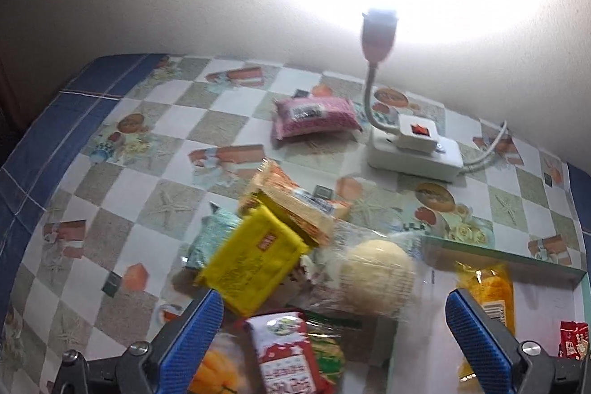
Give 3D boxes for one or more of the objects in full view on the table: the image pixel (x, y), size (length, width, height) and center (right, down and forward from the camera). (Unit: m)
- pink snack package: [293, 117], [0.103, 0.051, 0.035], [0.025, -0.091, 0.324] m

